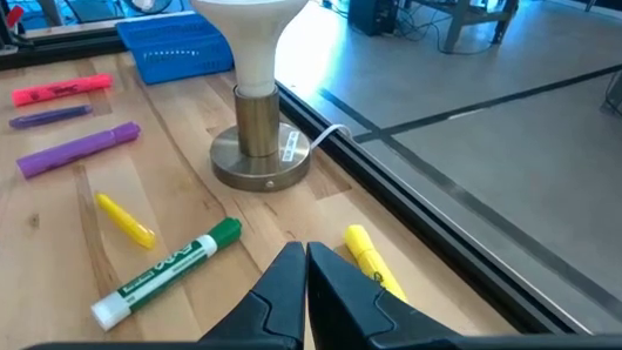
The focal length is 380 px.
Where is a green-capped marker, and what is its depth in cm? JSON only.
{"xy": [124, 301], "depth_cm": 24.3}
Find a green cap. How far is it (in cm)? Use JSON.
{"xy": [225, 233], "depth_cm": 29.3}
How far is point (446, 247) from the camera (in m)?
0.287
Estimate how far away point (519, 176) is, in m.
1.816
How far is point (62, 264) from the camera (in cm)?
28.4
